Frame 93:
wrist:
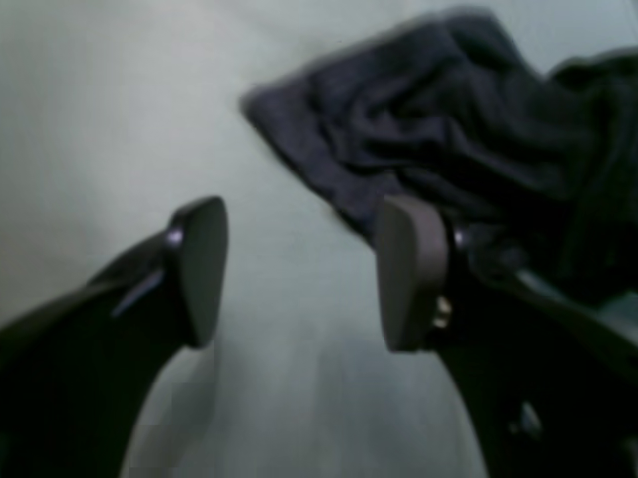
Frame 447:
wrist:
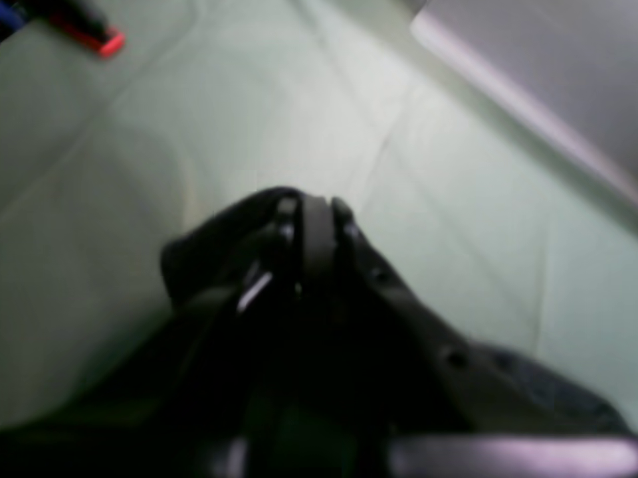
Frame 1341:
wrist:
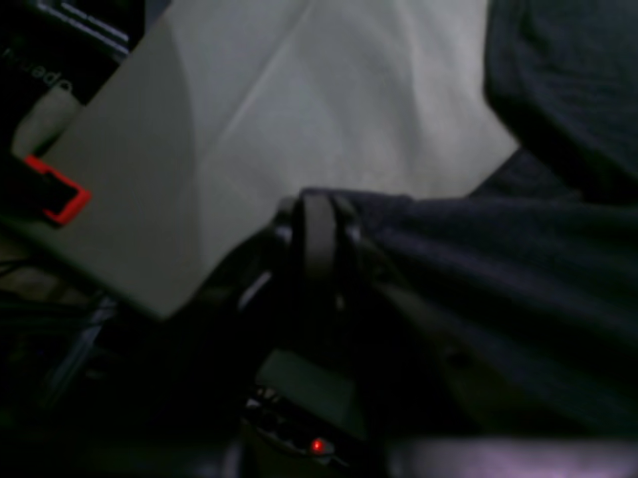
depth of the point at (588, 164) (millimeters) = 284
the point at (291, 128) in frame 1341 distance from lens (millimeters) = 280
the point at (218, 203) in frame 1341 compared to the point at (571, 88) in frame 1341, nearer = point at (218, 203) in frame 1341
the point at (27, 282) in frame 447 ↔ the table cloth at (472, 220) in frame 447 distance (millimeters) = 428
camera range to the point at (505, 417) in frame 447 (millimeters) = 51
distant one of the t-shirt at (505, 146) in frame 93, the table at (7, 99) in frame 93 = t-shirt
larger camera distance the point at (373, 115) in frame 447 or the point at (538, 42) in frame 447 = point at (538, 42) in frame 447
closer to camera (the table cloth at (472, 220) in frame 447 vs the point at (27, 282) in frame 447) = point at (27, 282) in frame 447
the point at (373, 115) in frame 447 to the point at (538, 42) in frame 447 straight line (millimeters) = 295
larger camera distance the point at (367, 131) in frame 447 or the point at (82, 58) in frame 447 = point at (367, 131) in frame 447
